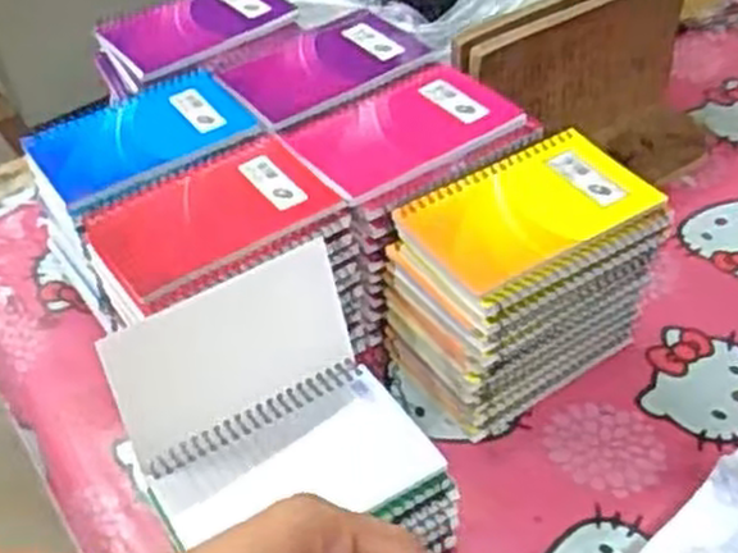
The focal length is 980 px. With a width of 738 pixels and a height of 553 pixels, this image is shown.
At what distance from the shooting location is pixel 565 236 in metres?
0.532

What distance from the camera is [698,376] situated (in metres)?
0.603

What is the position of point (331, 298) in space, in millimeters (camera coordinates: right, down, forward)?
(-20, 12, 528)

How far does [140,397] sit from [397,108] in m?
0.258

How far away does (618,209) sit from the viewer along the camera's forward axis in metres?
0.542

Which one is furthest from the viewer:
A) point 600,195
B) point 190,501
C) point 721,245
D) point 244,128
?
point 721,245

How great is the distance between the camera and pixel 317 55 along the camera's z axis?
2.270ft

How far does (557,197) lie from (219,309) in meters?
0.199

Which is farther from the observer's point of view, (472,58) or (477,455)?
(472,58)

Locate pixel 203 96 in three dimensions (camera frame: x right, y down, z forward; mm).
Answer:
(-110, -119, 646)

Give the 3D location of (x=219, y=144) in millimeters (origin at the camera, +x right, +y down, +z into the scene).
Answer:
(-93, -82, 608)

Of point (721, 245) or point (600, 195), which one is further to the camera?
point (721, 245)

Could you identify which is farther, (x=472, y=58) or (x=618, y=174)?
(x=472, y=58)

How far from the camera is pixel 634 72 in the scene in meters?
0.757

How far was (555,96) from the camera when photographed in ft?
2.352

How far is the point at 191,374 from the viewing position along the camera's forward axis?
0.499 metres

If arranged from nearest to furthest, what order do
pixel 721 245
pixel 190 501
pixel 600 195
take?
pixel 190 501 → pixel 600 195 → pixel 721 245

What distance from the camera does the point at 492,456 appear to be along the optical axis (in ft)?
1.874

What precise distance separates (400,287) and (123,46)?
0.984 ft

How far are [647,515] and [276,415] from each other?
0.208 m

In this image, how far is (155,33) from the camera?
2.333 feet

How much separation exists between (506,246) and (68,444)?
29.4cm

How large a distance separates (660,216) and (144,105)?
1.091 ft
